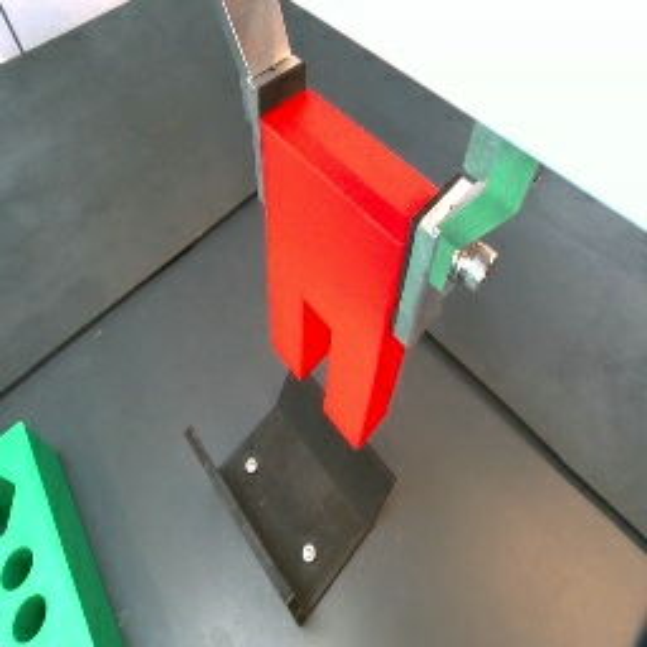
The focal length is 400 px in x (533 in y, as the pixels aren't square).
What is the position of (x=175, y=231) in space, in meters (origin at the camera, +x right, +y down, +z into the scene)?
(-0.168, -0.086, 0.474)

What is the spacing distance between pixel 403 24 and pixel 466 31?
0.044 feet

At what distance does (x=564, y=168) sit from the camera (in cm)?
6.6

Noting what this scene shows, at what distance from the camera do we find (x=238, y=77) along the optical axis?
0.498 m

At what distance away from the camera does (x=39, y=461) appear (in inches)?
12.77

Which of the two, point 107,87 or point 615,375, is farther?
point 107,87

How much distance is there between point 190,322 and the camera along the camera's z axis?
435mm

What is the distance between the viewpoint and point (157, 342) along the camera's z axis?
16.73 inches

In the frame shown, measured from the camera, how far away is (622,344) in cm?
30.3

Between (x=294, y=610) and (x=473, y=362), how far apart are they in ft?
0.744

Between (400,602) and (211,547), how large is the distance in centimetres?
15.4

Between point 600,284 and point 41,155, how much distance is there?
53.2 cm

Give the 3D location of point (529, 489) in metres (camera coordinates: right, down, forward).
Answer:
(0.179, 0.102, 0.328)

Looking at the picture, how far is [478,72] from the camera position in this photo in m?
0.070

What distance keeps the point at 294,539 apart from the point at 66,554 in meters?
0.167

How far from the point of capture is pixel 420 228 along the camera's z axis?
107mm

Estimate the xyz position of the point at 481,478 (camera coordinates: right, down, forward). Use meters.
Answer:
(0.141, 0.098, 0.335)

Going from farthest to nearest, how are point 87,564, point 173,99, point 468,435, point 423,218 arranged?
point 173,99 > point 468,435 > point 87,564 > point 423,218

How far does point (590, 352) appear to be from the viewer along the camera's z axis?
1.038 feet

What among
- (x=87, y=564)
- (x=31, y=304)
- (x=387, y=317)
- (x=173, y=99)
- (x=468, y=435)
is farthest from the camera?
(x=173, y=99)

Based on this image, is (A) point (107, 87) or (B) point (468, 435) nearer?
(B) point (468, 435)

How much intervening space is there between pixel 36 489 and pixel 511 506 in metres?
0.380

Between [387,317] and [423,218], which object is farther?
[387,317]
